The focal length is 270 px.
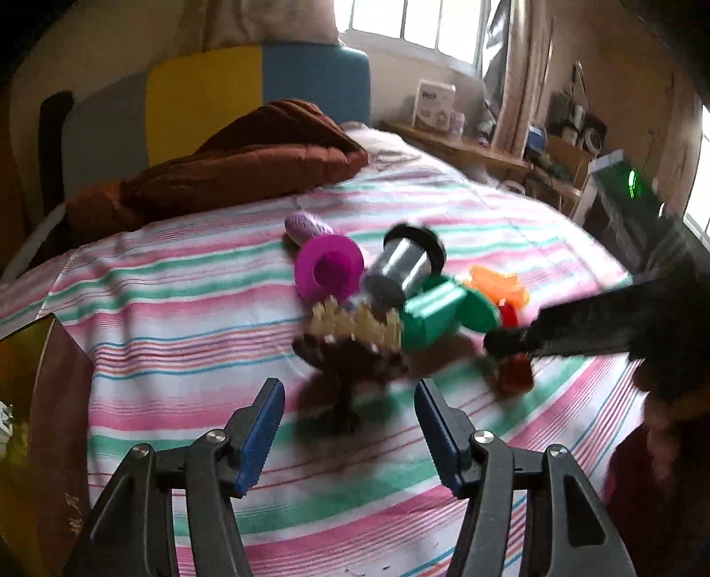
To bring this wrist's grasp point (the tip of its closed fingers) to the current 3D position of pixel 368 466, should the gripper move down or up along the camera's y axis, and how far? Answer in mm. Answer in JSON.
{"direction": "down", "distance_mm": 49}

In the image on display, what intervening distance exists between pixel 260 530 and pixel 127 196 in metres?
0.44

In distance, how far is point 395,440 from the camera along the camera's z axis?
14.3 cm

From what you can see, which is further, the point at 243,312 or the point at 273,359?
the point at 243,312

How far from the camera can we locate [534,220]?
0.42 meters

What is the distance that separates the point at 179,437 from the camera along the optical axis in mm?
123

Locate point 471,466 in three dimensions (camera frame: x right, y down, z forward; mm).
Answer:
(37, 47, 66)

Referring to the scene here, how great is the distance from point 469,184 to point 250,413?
564 mm

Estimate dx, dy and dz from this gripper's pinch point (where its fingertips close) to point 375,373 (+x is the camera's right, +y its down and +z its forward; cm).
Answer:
(1.4, -0.2, 1.0)

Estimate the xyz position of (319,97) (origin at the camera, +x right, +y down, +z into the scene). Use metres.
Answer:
(-0.098, -0.684, 0.681)

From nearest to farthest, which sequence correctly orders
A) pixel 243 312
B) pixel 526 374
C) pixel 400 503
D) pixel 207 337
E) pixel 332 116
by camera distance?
pixel 400 503 → pixel 526 374 → pixel 207 337 → pixel 243 312 → pixel 332 116

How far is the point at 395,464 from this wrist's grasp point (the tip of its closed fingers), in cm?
5.6

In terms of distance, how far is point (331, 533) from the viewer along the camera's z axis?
10.0cm

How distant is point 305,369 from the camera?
0.17 m

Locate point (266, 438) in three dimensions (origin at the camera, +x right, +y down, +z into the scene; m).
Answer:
(-0.031, 0.047, 0.089)

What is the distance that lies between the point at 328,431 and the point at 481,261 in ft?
0.84

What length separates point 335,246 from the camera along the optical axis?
0.673ft

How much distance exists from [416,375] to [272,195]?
297mm

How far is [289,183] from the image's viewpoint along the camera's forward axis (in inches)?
13.17

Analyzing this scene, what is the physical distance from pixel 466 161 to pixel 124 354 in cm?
99.9

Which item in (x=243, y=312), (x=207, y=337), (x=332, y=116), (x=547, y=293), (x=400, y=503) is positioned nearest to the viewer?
(x=400, y=503)

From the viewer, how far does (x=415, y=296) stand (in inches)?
7.97

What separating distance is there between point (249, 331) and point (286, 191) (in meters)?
0.23

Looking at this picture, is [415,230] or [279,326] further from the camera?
[415,230]

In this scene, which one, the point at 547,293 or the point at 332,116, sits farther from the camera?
the point at 332,116

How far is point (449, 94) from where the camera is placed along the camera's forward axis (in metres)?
0.80

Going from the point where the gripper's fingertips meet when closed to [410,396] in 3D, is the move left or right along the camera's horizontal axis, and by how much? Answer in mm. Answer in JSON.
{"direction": "right", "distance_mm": 39}
